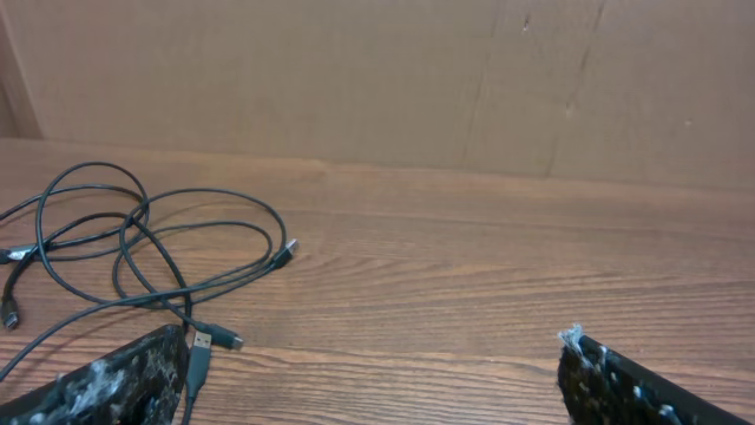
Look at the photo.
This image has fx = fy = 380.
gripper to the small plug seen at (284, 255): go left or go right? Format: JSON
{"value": "left"}
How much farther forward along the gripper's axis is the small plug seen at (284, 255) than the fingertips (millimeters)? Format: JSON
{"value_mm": 253}
